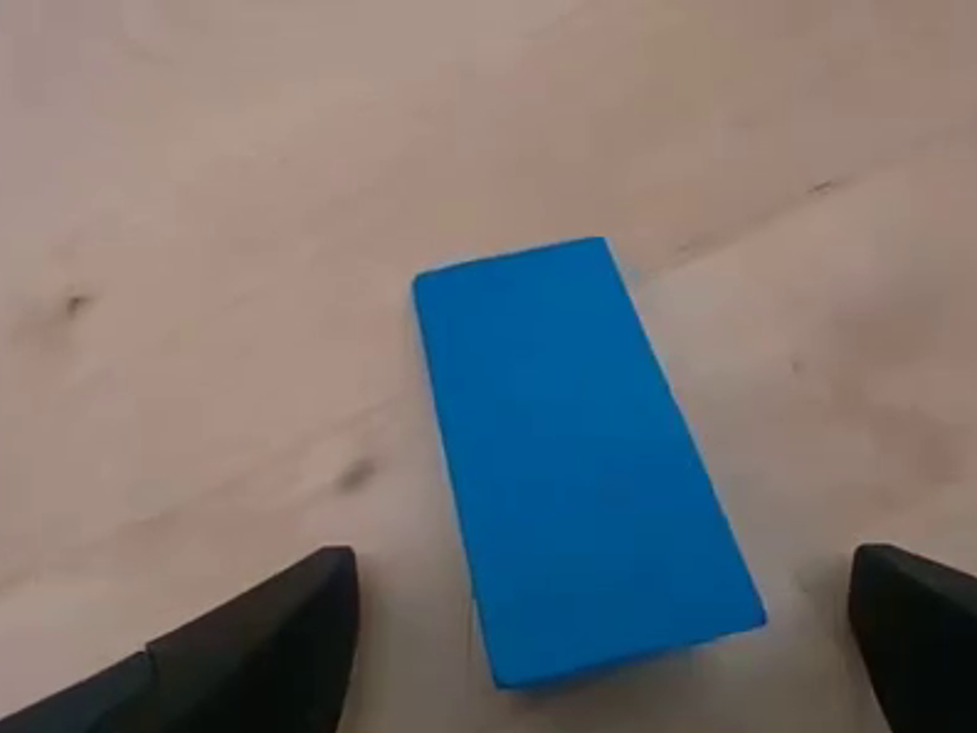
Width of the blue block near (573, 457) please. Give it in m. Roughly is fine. approx. 0.03 metres
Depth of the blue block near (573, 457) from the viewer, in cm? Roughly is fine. approx. 10 centimetres
